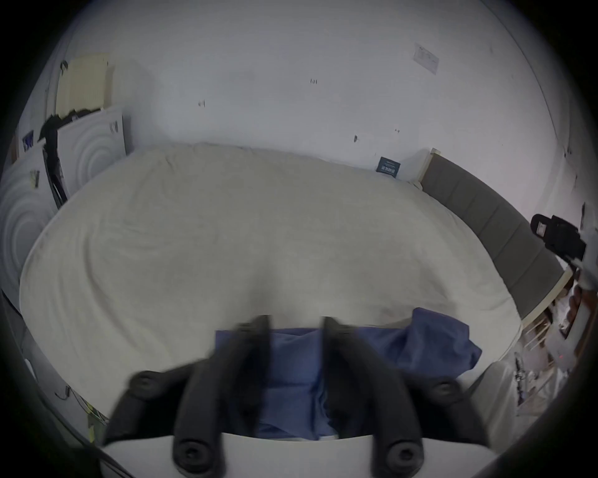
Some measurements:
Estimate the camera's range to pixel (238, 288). roughly 10.7 inches
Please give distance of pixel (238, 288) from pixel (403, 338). roughly 10.9 inches
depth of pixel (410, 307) roughly 12.1 inches
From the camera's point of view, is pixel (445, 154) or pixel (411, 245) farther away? pixel (445, 154)
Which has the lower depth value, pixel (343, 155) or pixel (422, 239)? pixel (422, 239)
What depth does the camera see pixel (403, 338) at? roughly 8.4 inches
